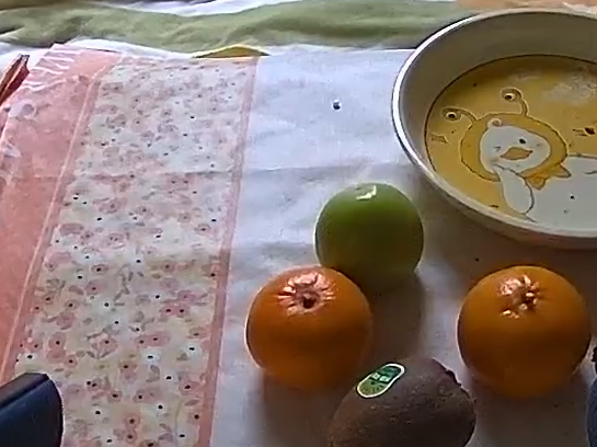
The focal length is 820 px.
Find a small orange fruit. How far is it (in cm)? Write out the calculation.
Pixel: (521, 321)
Endpoints: (461, 352), (587, 310)
Size in pixels = √((587 − 461)² + (352 − 310)²) = 133 px
Physical size ≈ 5.9 cm
Distance = focal length × physical size / size in pixels = 820 × 5.9 / 133 = 36.4 cm
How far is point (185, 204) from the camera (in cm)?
46.6
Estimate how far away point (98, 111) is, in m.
0.528
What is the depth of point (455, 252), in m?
0.427
